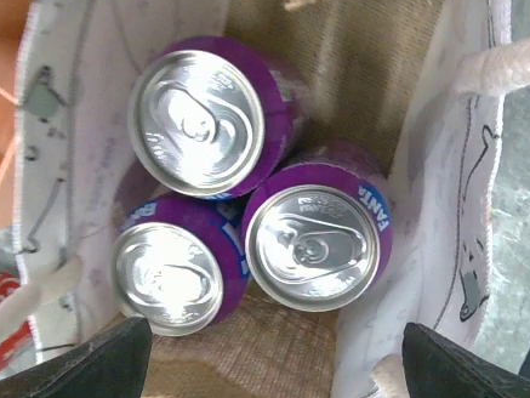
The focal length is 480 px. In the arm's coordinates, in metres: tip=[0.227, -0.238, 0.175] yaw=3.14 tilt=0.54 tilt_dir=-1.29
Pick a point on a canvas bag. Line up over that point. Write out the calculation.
Canvas bag: pixel (444, 205)
Going straight down, the gripper lands at: (304, 271)
Gap right in the image ≈ 0.053 m
Gap up in the image ≈ 0.028 m
Image right, in the arm's axes = (cos(yaw), sin(yaw)) = (cos(3.14), sin(3.14)) = (-1.000, 0.002)
Image up, in the arm's axes = (-sin(yaw), cos(yaw)) = (-0.002, -1.000)
Move = gap right * image right + gap up * image up = 0.053 * (-1.000, 0.002) + 0.028 * (-0.002, -1.000) = (-0.053, -0.028) m
Target = tip + move = (0.227, -0.238) + (-0.053, -0.028) = (0.174, -0.266) m
Distance to move = sqrt((-0.053)^2 + (-0.028)^2) = 0.060 m
Lined up before the move (within 0.02 m)? 0.060 >= 0.02, so no
